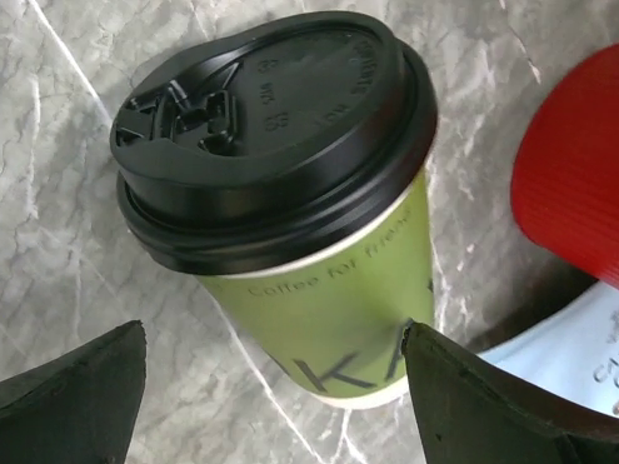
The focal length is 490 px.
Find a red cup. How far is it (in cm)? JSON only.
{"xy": [598, 168], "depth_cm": 19.8}
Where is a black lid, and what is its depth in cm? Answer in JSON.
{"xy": [253, 146], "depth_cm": 11.7}
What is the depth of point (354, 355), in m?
0.155
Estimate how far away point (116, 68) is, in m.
0.156
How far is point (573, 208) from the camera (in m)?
0.211
